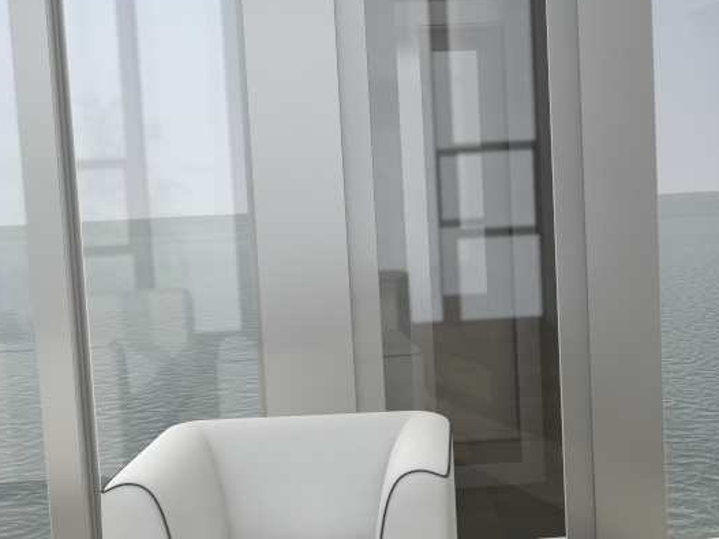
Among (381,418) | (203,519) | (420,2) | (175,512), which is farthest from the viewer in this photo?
(420,2)

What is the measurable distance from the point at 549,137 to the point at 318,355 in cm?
106

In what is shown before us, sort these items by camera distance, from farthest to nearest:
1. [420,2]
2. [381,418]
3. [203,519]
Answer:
[420,2] > [381,418] > [203,519]

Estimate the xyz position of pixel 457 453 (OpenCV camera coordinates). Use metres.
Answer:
(0.34, 0.63, 4.12)

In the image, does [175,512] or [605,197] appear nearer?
[175,512]

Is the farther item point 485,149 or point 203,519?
point 485,149

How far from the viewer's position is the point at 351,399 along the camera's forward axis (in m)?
4.07

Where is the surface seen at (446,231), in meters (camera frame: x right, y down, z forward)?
(0.29, -0.13, 4.06)

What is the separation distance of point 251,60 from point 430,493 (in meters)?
1.76

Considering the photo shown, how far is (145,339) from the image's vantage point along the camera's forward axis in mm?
4166

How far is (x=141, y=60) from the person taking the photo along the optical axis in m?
4.10

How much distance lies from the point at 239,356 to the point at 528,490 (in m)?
1.09

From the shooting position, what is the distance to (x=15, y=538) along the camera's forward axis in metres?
4.22

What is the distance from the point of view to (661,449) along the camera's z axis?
4091 mm

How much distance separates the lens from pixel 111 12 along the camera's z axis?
4.08 metres

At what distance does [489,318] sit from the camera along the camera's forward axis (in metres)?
4.08

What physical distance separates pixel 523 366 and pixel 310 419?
3.18 feet

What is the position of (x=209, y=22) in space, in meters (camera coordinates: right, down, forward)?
(-0.49, -0.82, 4.08)

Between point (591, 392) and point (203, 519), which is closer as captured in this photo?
point (203, 519)

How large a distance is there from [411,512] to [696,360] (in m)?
1.77

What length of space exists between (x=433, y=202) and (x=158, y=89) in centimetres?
98

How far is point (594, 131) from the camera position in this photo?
400 cm

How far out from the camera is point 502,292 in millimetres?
4075
